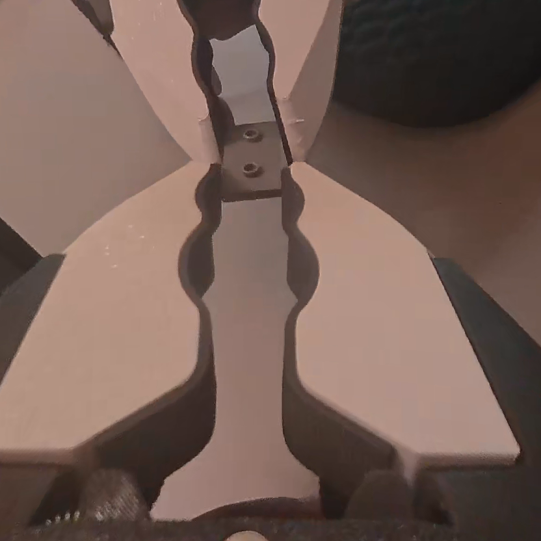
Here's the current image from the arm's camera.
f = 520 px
From the viewpoint of this photo, point [70, 6] is 39.3 centimeters away.
The segment joining point [151, 26] and point [129, 214] has a length of 7.2 centimeters.
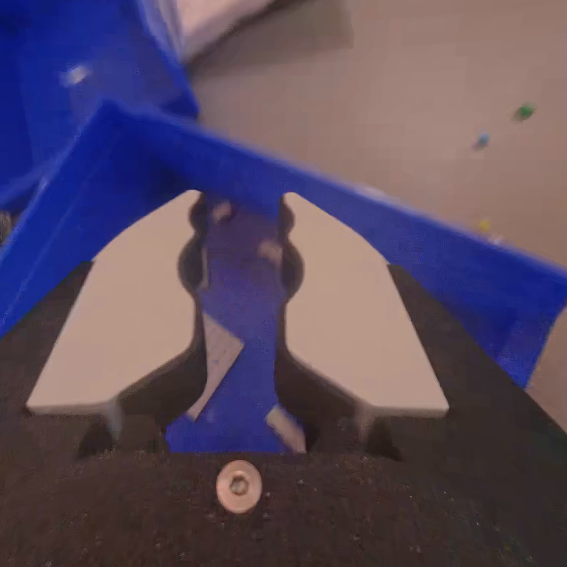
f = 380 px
From the viewpoint of this photo, point [65, 166] is 22.9 centimeters away.
The segment joining point [214, 152] and point [4, 476] has a length of 20.3 centimeters.
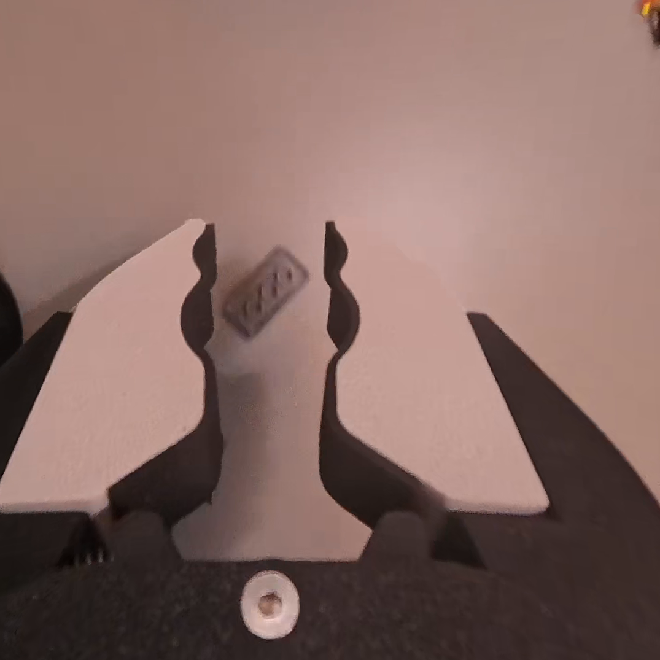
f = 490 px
From the viewpoint of this photo, point [16, 624] is 4.9 centimeters away.
The segment joining point [445, 134] and point [16, 624] has a length of 20.1 centimeters.
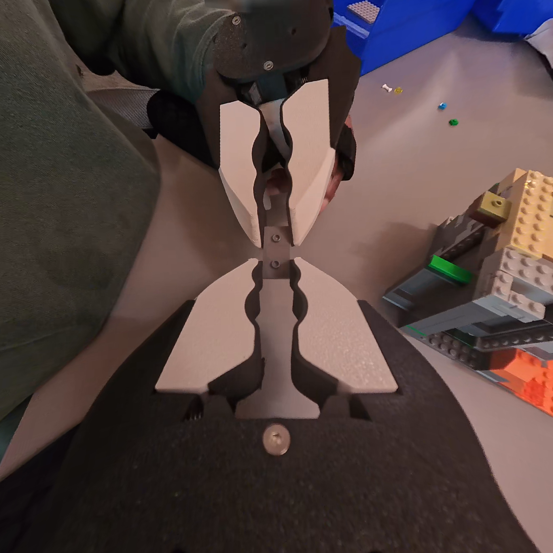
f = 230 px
From the viewpoint of this photo, point [185, 90] is 25.2 centimeters away.
The segment joining point [363, 234] and point [494, 76] has a length of 39.1 centimeters.
